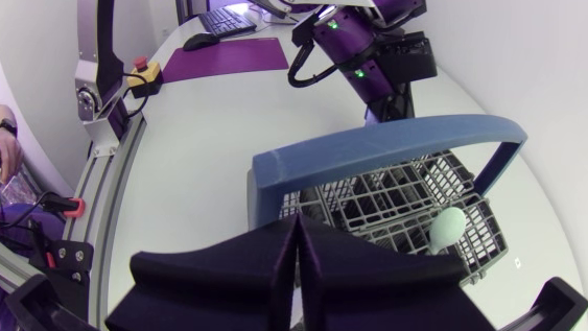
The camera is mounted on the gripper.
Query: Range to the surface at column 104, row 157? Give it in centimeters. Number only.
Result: 29.6
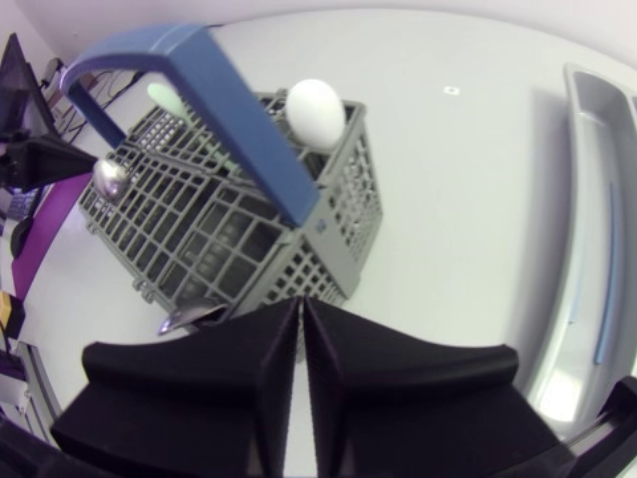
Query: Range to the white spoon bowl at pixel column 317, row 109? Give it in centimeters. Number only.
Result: 13.2
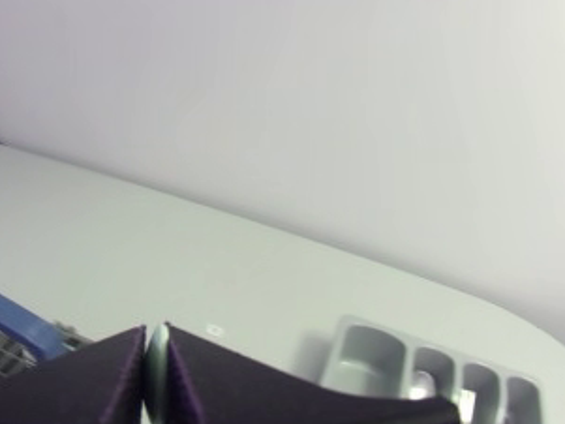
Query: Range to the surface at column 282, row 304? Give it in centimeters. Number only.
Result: 55.6
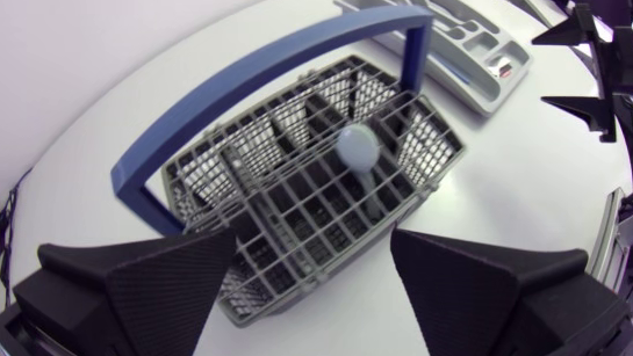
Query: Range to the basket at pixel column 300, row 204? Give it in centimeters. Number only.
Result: 17.5
